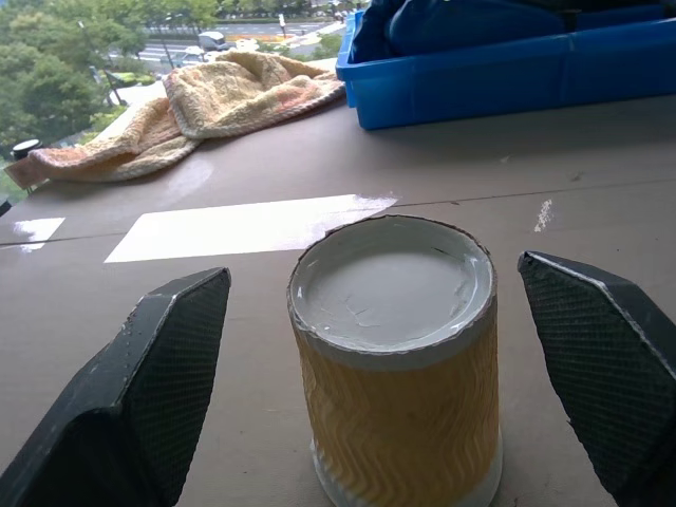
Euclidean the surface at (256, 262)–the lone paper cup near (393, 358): 172 millimeters.
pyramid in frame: 0.
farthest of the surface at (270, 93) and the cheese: Cheese not visible.
